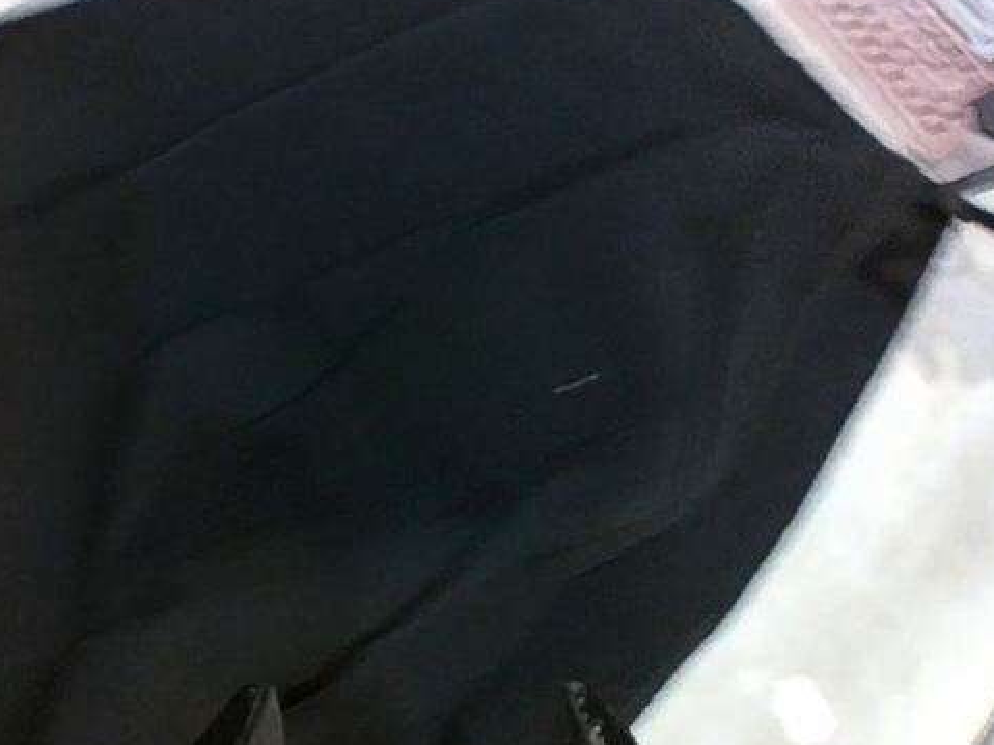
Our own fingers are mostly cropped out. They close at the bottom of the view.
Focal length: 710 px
Still short of the black fabric at (366, 316) after the jaws advance 70 mm straight ahead?
A) No B) Yes
B

quick check: the black fabric at (366, 316) left or right of the tool tip
A) left B) right
A

